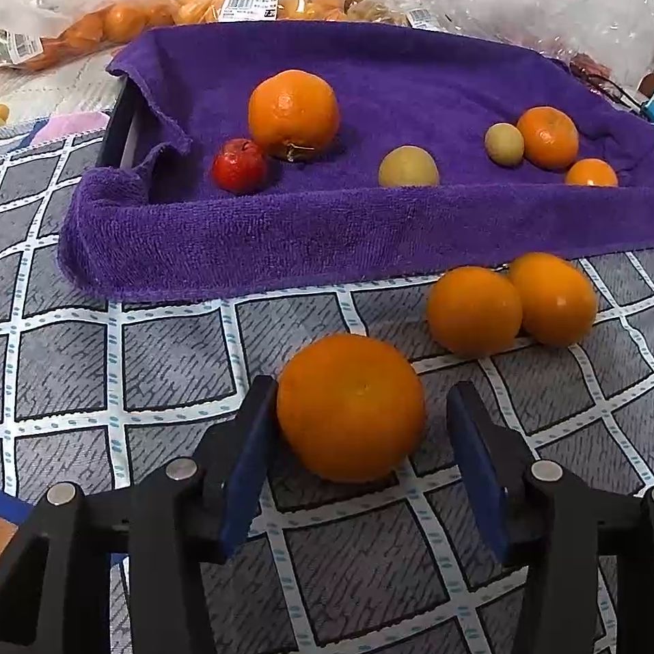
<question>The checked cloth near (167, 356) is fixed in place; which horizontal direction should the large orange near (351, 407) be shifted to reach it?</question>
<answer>left</answer>
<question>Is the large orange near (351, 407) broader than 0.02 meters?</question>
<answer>yes</answer>
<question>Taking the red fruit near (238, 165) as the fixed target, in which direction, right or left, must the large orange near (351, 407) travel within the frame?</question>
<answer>left</answer>
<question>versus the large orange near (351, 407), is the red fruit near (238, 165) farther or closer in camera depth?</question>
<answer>farther</answer>
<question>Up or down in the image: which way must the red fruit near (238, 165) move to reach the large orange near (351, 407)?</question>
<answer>down</answer>
